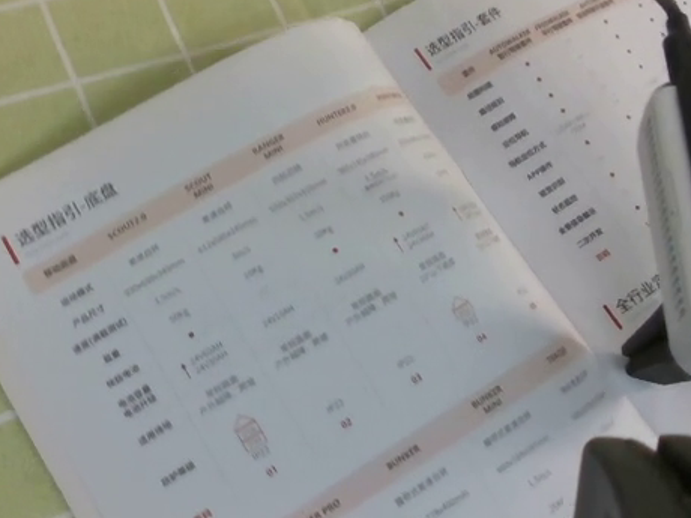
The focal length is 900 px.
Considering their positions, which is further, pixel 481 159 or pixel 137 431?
pixel 481 159

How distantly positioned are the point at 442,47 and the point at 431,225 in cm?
9.7

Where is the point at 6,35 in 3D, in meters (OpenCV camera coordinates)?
(-0.145, -0.096, 0.387)

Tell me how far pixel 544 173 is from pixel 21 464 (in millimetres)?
252

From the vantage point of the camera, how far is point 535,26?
17.50 inches

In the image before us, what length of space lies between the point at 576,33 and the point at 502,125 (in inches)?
2.68

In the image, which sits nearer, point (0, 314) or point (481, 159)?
point (0, 314)

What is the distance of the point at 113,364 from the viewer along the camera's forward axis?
1.070 ft

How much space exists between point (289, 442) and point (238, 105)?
14.4 centimetres

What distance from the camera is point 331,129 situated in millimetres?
385

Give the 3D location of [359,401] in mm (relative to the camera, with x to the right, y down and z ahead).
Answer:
(5, 53, 337)

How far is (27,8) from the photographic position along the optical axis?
0.394 metres

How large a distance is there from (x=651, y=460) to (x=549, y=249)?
0.298 meters

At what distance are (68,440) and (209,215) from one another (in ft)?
0.331

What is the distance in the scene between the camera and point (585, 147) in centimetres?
42.3

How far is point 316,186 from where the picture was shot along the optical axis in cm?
37.2

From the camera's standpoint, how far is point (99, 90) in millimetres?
383

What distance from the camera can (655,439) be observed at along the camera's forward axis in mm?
362

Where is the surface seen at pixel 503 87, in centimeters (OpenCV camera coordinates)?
(7.3, -7.9, 42.8)

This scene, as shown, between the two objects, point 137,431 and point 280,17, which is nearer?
point 137,431

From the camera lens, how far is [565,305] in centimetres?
38.2
